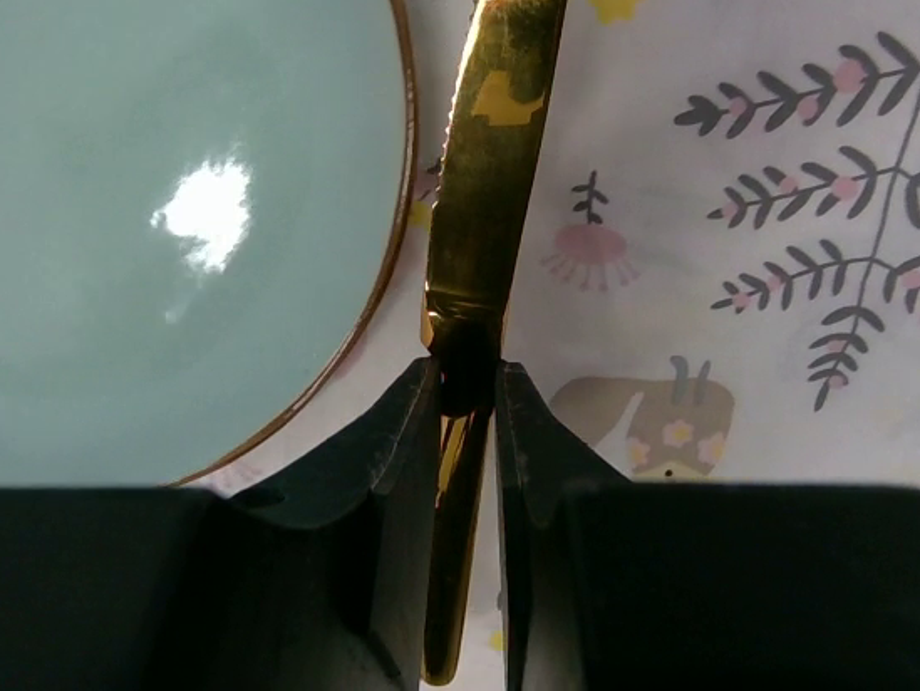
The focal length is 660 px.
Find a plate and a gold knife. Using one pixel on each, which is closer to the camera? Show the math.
Plate: at (190, 116), depth ≈ 15.4 cm
Gold knife: at (513, 37), depth ≈ 12.5 cm
Comparison: 12.5 < 15.4
Closer: gold knife
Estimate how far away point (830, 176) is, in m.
0.160
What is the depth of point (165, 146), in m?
0.157
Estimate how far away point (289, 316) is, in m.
0.165
